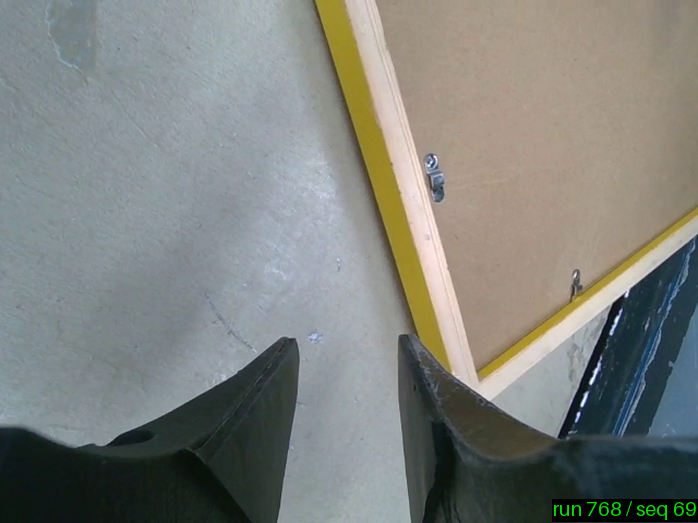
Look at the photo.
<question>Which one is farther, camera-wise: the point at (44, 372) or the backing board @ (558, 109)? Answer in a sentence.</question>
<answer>Between the point at (44, 372) and the backing board @ (558, 109), the more distant from the lens is the backing board @ (558, 109).</answer>
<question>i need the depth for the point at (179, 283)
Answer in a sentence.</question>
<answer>The point at (179, 283) is at a depth of 189mm.</answer>
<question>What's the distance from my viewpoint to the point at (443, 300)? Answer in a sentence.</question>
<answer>Relative to the camera, the point at (443, 300) sits at a depth of 226mm.</answer>
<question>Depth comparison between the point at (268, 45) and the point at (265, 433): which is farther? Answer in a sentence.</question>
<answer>Between the point at (268, 45) and the point at (265, 433), the object deeper in the scene is the point at (268, 45).</answer>
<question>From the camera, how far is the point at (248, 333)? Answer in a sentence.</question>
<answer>The estimated depth of the point at (248, 333) from the camera is 207mm.</answer>
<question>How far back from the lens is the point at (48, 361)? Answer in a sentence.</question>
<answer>The point at (48, 361) lies at roughly 170mm from the camera.</answer>
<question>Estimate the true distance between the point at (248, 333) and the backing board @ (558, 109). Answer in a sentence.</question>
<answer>Measured point to point, the point at (248, 333) and the backing board @ (558, 109) are 214mm apart.</answer>
